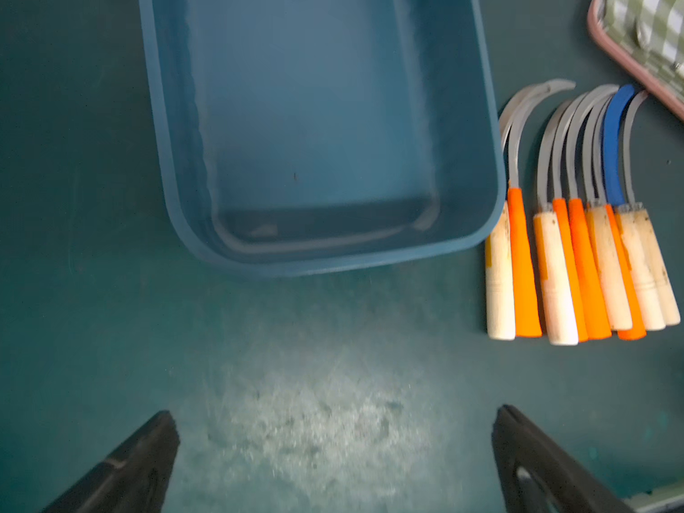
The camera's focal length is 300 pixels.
<question>distance gripper fingertips→the orange sickle handle at (528,325)? Reply in plain English.</question>
<answer>Distance from the fingertips to the orange sickle handle at (528,325): 29.0 centimetres.</answer>
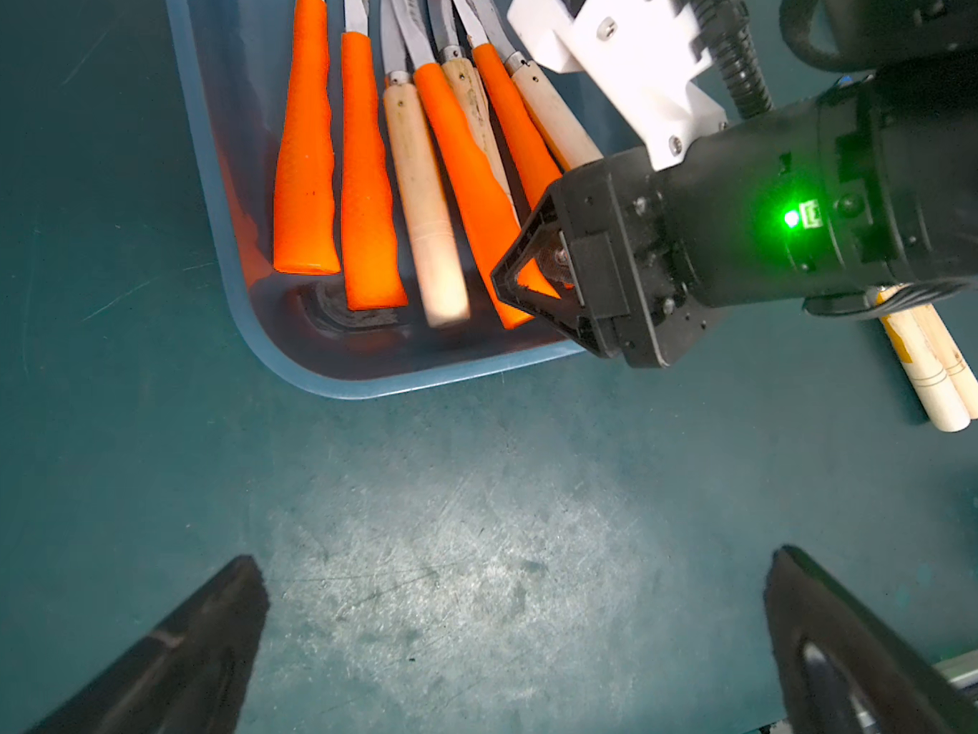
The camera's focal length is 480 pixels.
<question>distance gripper fingertips→the handle at (301,238)? Reply in plain English.</question>
<answer>Distance from the fingertips to the handle at (301,238): 20.6 centimetres.</answer>
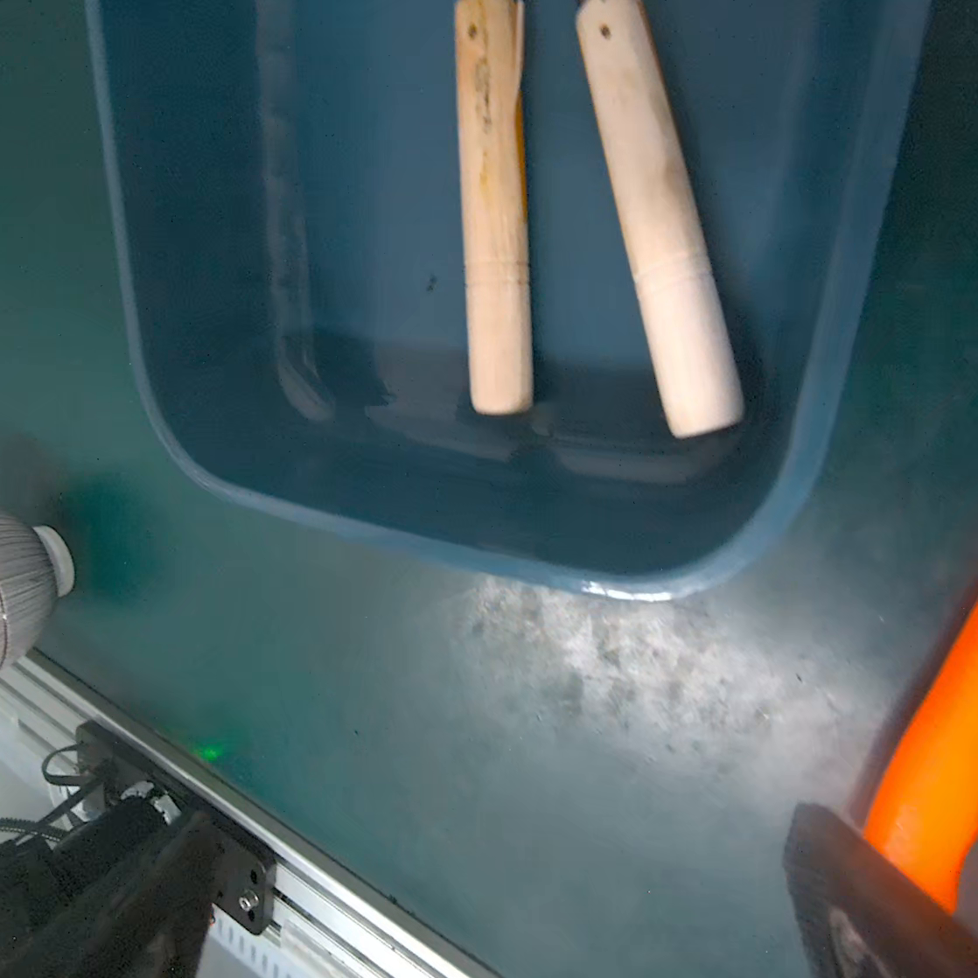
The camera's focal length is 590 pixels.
<question>distance gripper fingertips→the orange handle at (957,741)? Reply in plain English.</question>
<answer>Distance from the fingertips to the orange handle at (957,741): 17.5 centimetres.</answer>
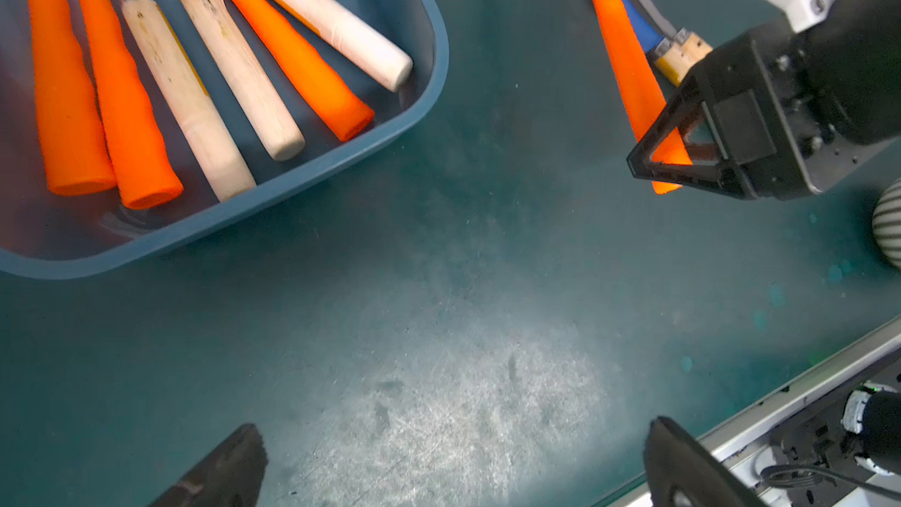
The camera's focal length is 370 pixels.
<question>distance gripper fingertips→the dark blue tub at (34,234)? Reply in plain English.</question>
<answer>Distance from the fingertips to the dark blue tub: 22.3 centimetres.</answer>
